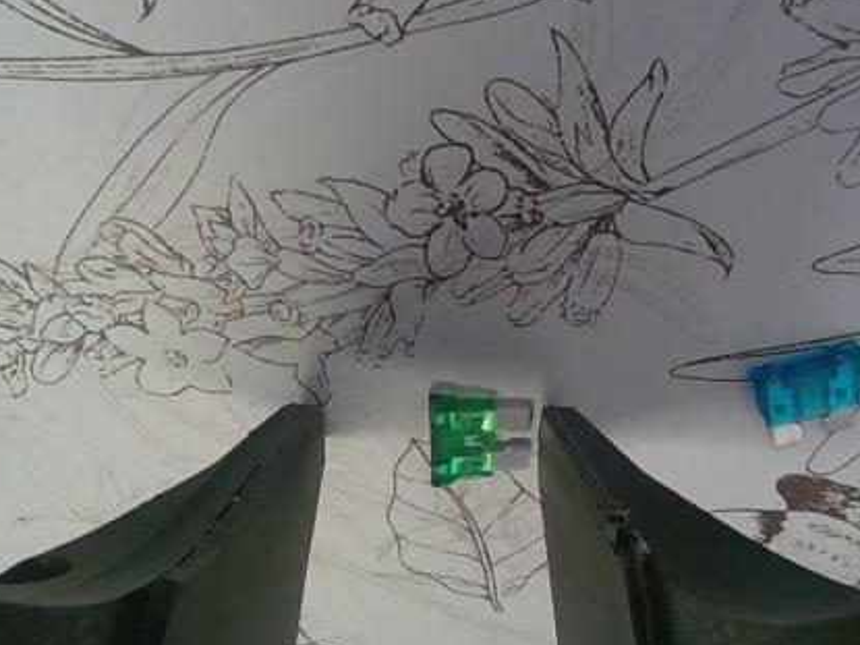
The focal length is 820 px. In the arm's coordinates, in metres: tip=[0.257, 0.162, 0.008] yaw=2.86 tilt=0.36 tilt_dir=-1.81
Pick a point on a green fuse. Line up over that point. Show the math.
Green fuse: pixel (469, 415)
Going straight down, the gripper lands at: (407, 417)
Offset right in the image ~ 0.012 m
Offset up in the image ~ 0.002 m
Image right, in the arm's axes = (cos(yaw), sin(yaw)) = (cos(2.86), sin(2.86)) = (-0.961, 0.278)
Image up, in the arm's axes = (-sin(yaw), cos(yaw)) = (-0.278, -0.961)
Move = offset right * image right + offset up * image up = 0.012 * (-0.961, 0.278) + 0.002 * (-0.278, -0.961) = (-0.012, 0.001) m
Target = tip + move = (0.257, 0.162) + (-0.012, 0.001) = (0.245, 0.163) m
Length of the move = sqrt((-0.012)**2 + 0.001**2) = 0.012 m
Already lined up (within 0.02 m)? 0.012 < 0.02, so yes
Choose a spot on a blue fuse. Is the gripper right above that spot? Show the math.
Blue fuse: pixel (811, 384)
Going straight down, the gripper lands at: (407, 417)
Offset right in the image ~ 0.071 m
Offset up in the image ~ 0.010 m
Image right, in the arm's axes = (cos(yaw), sin(yaw)) = (cos(2.86), sin(2.86)) = (-0.961, 0.278)
Image up, in the arm's axes = (-sin(yaw), cos(yaw)) = (-0.278, -0.961)
Move = offset right * image right + offset up * image up = 0.071 * (-0.961, 0.278) + 0.010 * (-0.278, -0.961) = (-0.071, 0.010) m
Target = tip + move = (0.257, 0.162) + (-0.071, 0.010) = (0.186, 0.172) m
Length of the move = sqrt((-0.071)**2 + 0.010**2) = 0.072 m
Lined up (within 0.02 m)? 0.072 >= 0.02, so no
